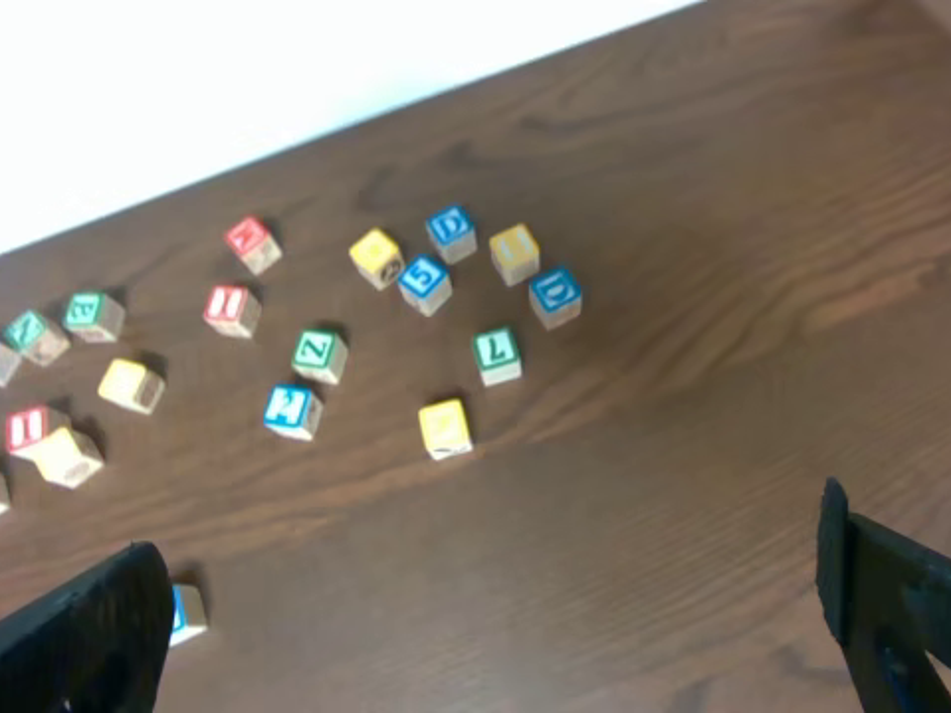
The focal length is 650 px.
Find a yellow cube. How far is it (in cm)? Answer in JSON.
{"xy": [442, 418], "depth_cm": 45.5}
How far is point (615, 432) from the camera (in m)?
0.469
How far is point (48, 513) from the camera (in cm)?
49.1
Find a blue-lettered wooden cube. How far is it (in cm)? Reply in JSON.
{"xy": [553, 288], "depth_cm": 48.8}
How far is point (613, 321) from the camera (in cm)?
50.5
